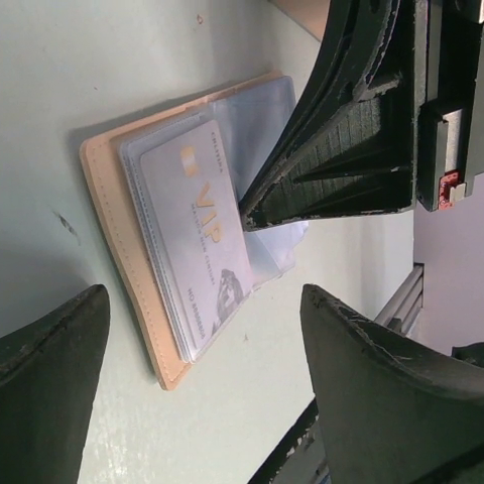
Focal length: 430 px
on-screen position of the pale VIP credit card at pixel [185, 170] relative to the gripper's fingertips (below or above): above
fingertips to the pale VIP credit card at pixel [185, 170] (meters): 0.055
